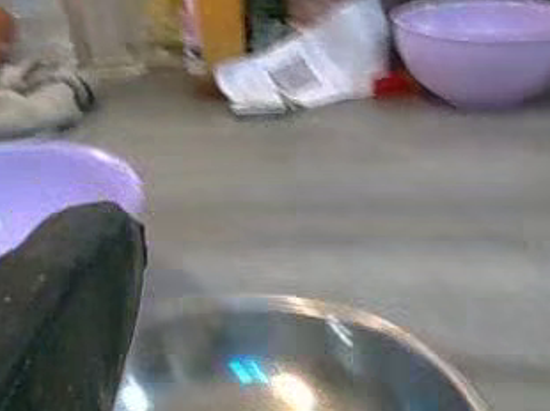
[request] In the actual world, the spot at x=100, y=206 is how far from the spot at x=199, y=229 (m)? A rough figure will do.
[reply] 0.29 m.
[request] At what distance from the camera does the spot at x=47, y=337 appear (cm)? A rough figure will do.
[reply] 7 cm.
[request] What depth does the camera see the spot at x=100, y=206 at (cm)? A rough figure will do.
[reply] 10 cm.
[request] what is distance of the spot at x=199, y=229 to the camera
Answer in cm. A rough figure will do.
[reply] 39 cm.
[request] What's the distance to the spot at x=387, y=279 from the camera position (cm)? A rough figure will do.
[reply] 33 cm.
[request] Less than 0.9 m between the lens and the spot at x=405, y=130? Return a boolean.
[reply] True
